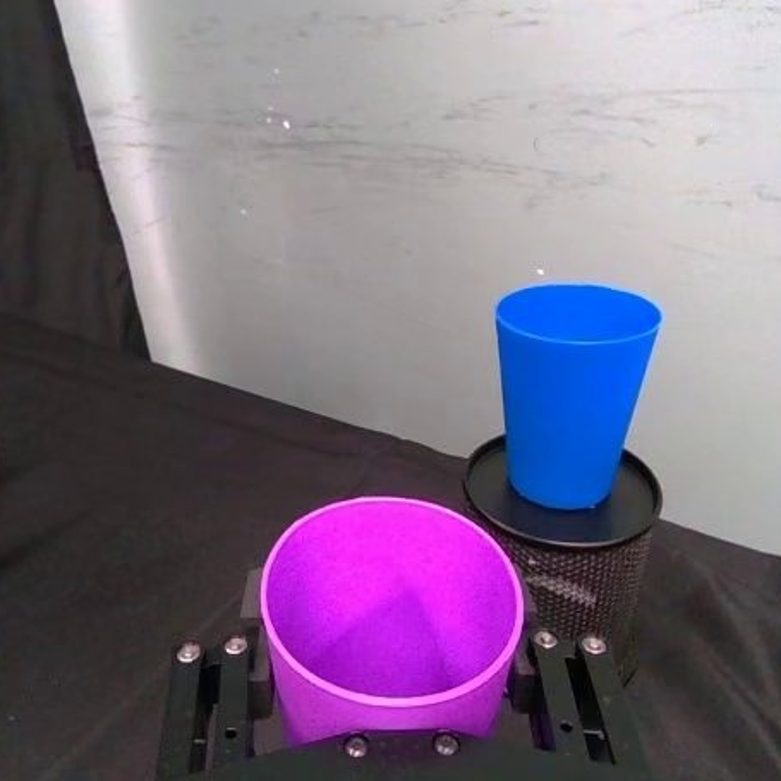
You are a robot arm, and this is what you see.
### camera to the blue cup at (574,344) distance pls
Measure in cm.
24.0 cm

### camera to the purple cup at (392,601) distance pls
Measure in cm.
16.0 cm

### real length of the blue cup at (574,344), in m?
0.095 m

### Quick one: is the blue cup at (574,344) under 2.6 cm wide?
No

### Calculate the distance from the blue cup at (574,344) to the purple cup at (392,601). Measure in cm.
12.5 cm

